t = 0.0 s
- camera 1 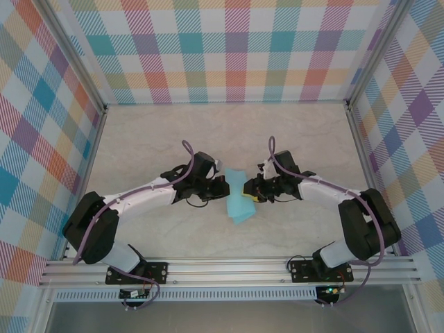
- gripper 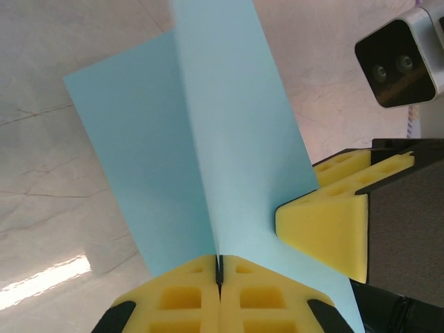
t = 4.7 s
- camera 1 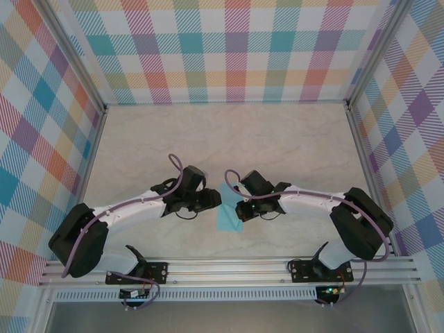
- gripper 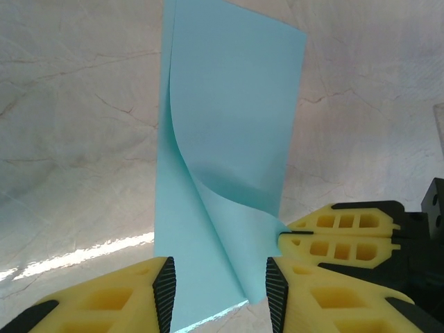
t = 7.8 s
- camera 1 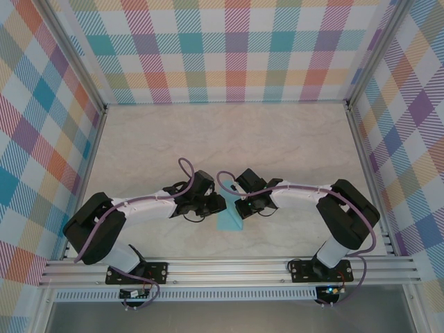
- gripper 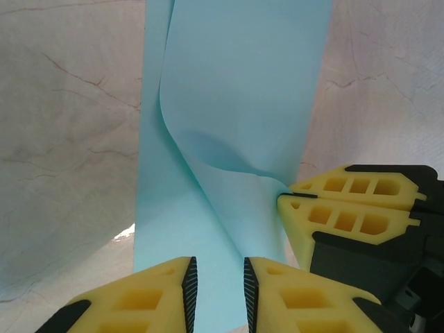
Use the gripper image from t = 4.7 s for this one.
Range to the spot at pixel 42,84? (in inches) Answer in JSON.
{"estimate_in": 4.2}
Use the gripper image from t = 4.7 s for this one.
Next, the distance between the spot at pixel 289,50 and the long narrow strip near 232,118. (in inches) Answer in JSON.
{"estimate_in": 2.6}
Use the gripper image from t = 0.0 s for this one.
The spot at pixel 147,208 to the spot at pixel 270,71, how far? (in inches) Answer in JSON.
{"estimate_in": 3.2}
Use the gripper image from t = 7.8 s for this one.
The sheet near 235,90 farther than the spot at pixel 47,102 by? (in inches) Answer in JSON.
{"estimate_in": 1.6}
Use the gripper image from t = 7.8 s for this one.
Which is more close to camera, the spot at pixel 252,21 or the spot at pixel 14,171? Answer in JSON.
{"estimate": "spot at pixel 14,171"}
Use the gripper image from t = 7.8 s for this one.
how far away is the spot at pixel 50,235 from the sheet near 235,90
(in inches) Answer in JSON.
{"estimate_in": 3.6}
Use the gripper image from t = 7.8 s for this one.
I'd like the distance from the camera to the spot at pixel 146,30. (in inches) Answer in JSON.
{"estimate_in": 3.7}
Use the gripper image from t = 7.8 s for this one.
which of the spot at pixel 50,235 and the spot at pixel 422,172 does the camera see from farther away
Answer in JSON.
{"estimate": "spot at pixel 422,172"}
